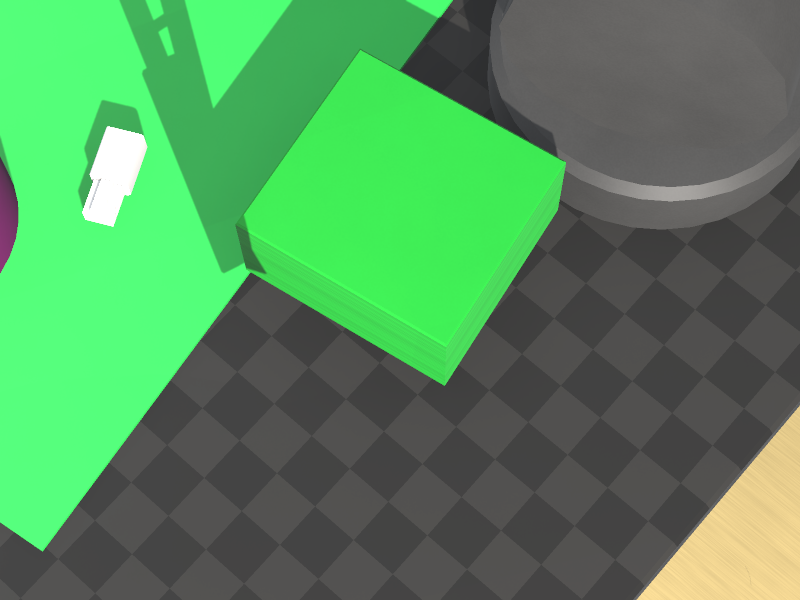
how far away is the box at (x=401, y=215) from the camera in this shot
656 millimetres

depth from camera for the surface at (x=798, y=195)
709 millimetres

For the log: distance between the box at (x=401, y=215) and the plug at (x=113, y=174)?
121 millimetres

